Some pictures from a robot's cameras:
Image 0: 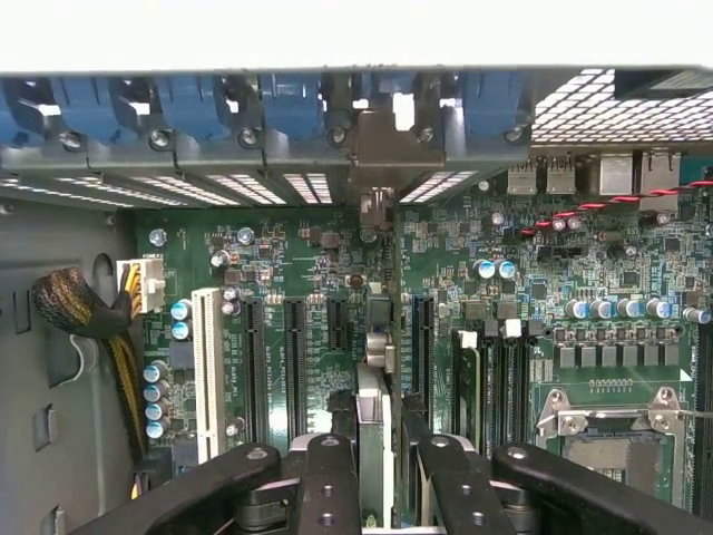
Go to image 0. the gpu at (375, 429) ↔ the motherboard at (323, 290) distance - 93 mm
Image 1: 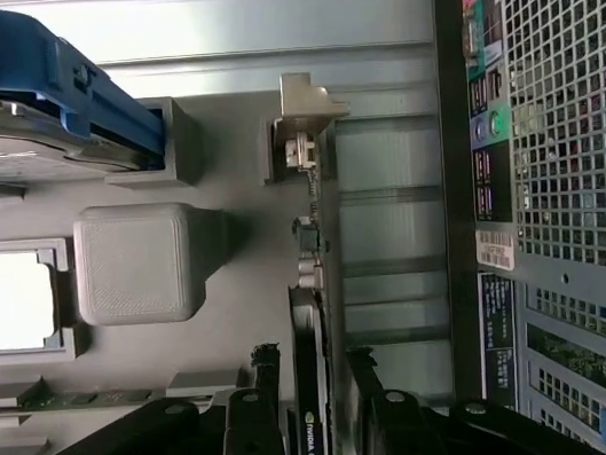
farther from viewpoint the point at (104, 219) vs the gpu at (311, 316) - the gpu at (311, 316)
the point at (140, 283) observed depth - 104 mm
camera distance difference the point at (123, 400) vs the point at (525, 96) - 45 mm
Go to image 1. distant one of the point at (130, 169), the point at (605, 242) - the point at (130, 169)
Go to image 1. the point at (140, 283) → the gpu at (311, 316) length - 82 mm
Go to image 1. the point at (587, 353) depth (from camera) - 181 mm
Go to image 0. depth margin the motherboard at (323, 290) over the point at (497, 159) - 108 mm
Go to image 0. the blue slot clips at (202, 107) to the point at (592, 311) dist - 199 mm
